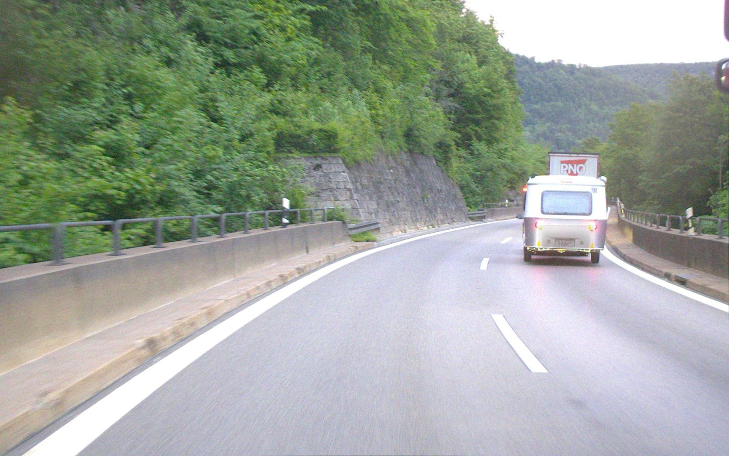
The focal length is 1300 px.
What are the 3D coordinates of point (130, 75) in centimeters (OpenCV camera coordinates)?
(-698, -442, 3912)

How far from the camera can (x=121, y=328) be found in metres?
13.8

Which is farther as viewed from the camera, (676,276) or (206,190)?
(206,190)

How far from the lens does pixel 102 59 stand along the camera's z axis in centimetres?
3628

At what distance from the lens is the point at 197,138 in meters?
35.0

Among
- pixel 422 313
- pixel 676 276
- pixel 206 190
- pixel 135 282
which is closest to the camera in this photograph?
pixel 135 282

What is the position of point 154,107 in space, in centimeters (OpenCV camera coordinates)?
(-564, -311, 3532)

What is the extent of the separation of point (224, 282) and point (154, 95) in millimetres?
18309

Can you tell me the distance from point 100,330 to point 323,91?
39.6 m

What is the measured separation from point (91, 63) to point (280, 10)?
18249mm

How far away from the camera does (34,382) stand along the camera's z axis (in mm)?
9674

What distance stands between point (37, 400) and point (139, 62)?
3191cm

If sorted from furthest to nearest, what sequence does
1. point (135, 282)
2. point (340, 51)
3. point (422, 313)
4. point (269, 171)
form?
point (340, 51)
point (269, 171)
point (422, 313)
point (135, 282)

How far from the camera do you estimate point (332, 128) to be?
4677 cm

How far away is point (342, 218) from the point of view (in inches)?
1537

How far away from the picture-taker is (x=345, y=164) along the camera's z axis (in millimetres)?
46728

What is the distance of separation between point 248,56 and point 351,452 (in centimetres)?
4075

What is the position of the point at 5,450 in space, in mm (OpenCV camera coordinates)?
(-2062, 1303, 7511)

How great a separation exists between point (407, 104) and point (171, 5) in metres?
16.0

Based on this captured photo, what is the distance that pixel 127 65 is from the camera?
38823 mm

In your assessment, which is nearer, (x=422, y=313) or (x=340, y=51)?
(x=422, y=313)

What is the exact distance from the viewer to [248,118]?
139 ft

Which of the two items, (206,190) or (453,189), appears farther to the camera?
(453,189)
